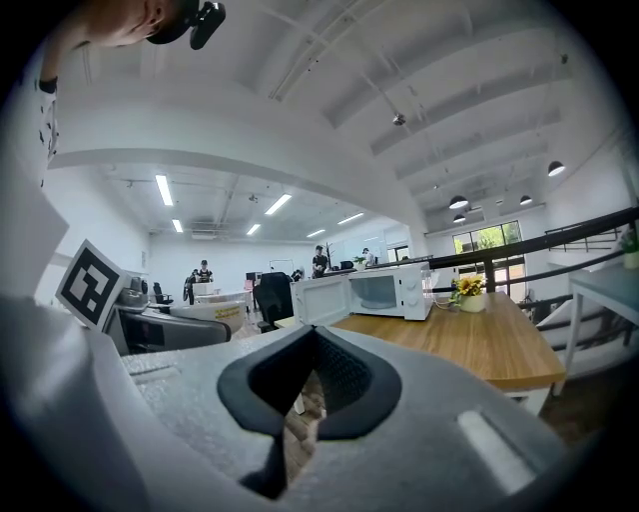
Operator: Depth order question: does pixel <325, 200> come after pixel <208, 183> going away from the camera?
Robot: Yes.
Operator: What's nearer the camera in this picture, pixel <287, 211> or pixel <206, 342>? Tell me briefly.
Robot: Pixel <206, 342>.
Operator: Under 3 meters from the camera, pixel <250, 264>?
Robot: No.
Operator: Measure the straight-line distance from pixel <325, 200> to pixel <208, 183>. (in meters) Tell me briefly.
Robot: That's roughly 3.25 meters.
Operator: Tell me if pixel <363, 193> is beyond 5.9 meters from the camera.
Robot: No.
